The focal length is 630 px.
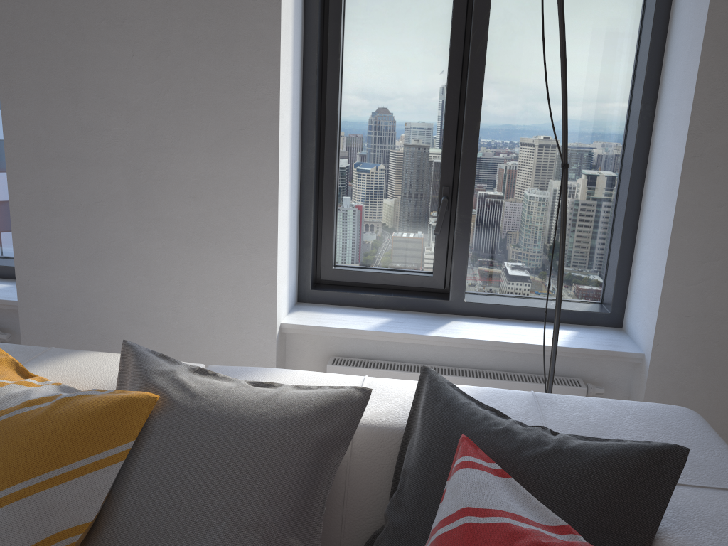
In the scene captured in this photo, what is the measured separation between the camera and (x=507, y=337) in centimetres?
230

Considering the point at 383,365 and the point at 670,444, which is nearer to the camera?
the point at 670,444

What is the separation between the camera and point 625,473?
3.37ft

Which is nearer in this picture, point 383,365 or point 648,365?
point 648,365

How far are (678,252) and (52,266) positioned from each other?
2.19 meters

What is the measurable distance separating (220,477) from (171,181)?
132 centimetres

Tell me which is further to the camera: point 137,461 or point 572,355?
point 572,355

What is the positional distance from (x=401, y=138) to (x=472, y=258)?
0.57 metres

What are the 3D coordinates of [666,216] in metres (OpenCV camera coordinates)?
(1.00, -0.19, 2.09)

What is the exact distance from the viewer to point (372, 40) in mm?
2455

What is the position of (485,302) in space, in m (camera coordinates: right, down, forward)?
(0.49, 0.12, 2.53)

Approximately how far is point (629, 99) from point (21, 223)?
2310mm

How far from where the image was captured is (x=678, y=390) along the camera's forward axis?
2156mm

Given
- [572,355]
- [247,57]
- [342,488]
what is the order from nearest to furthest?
1. [342,488]
2. [247,57]
3. [572,355]

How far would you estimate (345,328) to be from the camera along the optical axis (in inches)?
91.2

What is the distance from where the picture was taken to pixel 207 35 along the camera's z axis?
2070 mm

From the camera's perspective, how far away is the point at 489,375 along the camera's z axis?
2364 millimetres

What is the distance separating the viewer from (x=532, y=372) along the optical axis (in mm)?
2360

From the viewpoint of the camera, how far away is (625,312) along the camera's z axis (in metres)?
2.44

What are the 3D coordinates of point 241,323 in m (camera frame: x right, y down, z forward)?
(-0.45, 0.18, 2.29)

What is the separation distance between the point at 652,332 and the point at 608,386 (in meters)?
0.30

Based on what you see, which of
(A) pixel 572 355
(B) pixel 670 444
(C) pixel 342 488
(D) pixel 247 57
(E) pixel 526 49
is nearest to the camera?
(B) pixel 670 444

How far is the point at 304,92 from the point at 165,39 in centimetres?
54
